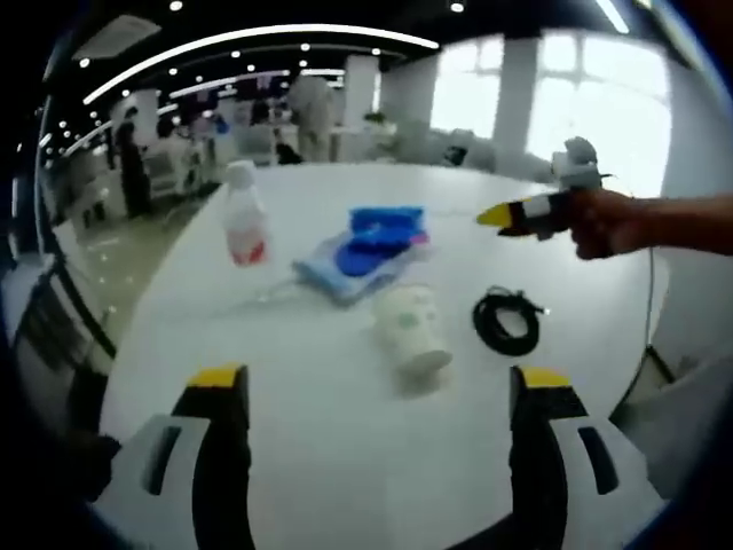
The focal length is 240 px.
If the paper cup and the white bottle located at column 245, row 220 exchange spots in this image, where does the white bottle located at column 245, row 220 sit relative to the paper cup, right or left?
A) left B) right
B
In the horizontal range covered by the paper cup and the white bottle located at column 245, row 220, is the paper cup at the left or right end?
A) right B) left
A
